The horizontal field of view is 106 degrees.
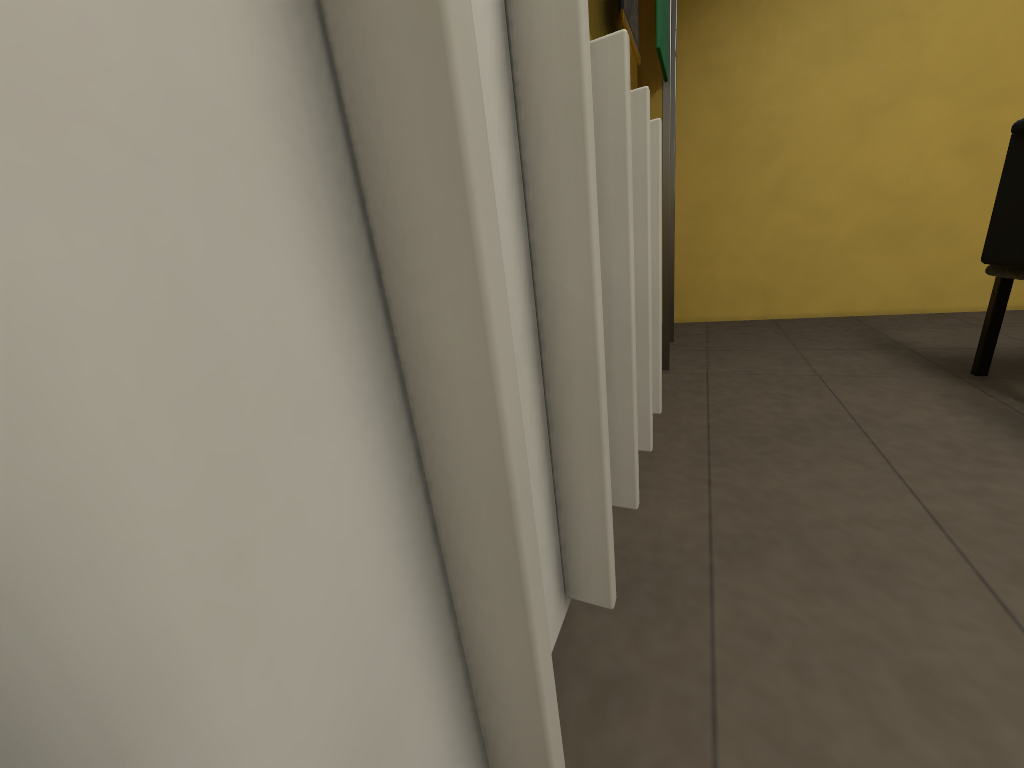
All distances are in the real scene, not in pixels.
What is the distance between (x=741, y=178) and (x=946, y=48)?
3.864 feet

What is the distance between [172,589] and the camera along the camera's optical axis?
135mm

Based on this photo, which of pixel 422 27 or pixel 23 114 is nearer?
pixel 23 114

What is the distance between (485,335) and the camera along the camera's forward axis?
198mm

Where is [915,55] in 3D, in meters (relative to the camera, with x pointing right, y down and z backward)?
(2.539, -2.067, -2.416)

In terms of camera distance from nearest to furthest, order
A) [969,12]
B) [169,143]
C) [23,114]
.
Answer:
[23,114] < [169,143] < [969,12]

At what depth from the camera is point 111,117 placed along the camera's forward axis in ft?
0.387

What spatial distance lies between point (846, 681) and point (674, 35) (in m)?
3.102

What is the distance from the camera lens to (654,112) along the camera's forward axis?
307.5 centimetres

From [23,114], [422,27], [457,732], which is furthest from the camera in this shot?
[457,732]

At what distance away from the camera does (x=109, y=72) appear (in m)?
0.117

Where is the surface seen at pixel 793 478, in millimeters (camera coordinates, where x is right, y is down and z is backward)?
(866, 291, -1181)

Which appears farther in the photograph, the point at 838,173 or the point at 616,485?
the point at 838,173

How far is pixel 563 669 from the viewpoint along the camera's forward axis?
0.725 meters

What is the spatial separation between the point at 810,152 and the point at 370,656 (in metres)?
3.847

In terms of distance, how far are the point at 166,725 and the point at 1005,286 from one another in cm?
263.5

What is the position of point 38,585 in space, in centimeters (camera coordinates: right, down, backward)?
(-13.3, 5.6, -10.8)

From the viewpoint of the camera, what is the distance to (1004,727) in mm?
569

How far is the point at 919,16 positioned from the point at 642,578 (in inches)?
149.01

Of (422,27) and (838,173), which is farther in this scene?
(838,173)

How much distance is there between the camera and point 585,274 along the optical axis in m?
0.383

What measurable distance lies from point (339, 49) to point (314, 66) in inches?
0.57

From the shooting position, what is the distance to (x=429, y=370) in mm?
222
